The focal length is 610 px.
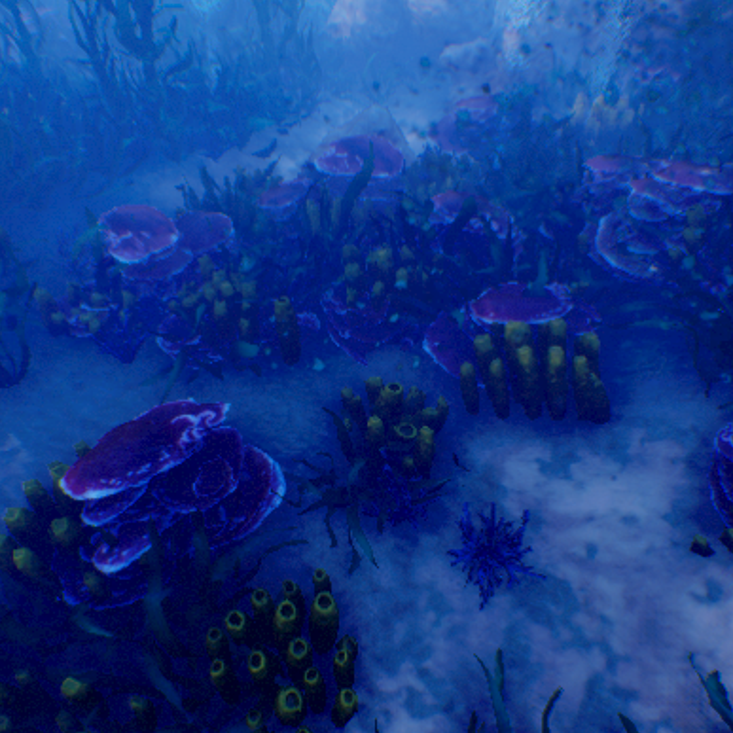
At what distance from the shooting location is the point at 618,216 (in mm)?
6552

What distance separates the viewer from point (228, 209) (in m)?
8.12

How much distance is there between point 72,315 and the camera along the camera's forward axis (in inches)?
267

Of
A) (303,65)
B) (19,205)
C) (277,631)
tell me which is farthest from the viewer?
(303,65)

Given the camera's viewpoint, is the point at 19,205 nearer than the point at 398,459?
No

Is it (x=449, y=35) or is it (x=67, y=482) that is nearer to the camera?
(x=67, y=482)

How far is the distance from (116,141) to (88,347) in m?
4.02

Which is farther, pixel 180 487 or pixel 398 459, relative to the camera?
pixel 398 459

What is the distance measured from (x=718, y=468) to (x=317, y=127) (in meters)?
9.92

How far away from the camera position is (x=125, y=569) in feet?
13.2

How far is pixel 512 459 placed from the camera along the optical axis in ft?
16.4

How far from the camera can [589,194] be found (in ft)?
24.2

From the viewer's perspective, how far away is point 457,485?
485 centimetres

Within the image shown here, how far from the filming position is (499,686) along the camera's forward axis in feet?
11.3

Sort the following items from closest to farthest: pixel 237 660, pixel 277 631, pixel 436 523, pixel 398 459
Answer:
pixel 277 631
pixel 237 660
pixel 436 523
pixel 398 459

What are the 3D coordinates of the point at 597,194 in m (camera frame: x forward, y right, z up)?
(7.18, 2.60, 1.88)

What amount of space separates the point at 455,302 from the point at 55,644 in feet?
14.7

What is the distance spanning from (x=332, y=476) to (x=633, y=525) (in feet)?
7.60

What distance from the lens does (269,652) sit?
3.55 metres

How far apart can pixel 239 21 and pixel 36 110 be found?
5.51 meters

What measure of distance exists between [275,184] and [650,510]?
21.4 ft

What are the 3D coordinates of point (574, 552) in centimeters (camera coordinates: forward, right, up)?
(423, 150, -135)

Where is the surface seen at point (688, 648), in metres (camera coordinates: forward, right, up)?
(3.61, 2.03, -1.78)
